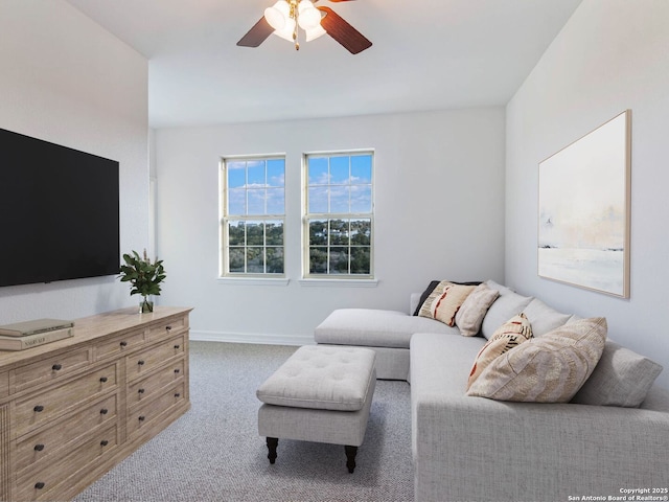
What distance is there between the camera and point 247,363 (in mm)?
3775

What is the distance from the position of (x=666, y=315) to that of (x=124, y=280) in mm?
2991

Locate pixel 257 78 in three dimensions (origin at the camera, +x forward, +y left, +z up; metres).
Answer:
(3.32, 0.70, 1.56)

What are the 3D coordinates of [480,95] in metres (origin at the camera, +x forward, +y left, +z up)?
(3.72, -1.49, 1.58)

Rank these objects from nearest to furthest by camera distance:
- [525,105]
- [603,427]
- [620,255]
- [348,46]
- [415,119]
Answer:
[603,427]
[620,255]
[348,46]
[525,105]
[415,119]

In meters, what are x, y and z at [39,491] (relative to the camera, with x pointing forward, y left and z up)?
(1.62, 1.31, -1.07)

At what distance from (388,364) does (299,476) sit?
150 cm

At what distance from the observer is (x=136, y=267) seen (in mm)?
2529

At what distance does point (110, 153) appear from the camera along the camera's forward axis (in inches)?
104

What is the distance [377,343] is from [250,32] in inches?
101

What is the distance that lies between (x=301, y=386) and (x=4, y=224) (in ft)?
5.72

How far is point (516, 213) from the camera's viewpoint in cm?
363

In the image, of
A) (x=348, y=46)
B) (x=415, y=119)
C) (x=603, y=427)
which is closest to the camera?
(x=603, y=427)

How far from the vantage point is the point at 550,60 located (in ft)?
9.00

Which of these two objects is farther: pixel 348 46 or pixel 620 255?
pixel 348 46

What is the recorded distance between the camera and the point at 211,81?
336 centimetres

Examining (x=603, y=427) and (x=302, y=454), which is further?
(x=302, y=454)

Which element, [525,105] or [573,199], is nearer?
[573,199]

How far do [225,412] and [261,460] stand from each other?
0.72 m

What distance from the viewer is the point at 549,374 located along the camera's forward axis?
1337 millimetres

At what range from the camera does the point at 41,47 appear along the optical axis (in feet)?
6.99

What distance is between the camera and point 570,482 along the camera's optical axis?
1.29 metres

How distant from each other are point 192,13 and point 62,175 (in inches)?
51.7
